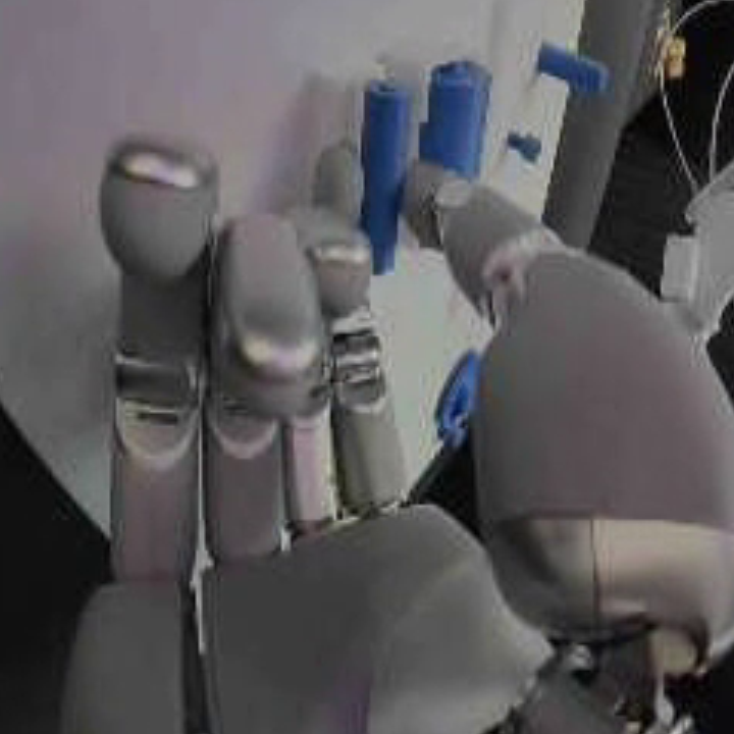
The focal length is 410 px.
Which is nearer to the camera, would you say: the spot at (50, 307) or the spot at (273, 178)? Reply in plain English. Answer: That's the spot at (50, 307).
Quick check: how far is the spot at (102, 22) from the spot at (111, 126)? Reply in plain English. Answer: Estimated: 0.8 in.
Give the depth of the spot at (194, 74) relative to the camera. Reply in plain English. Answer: It's about 3.6 in away.
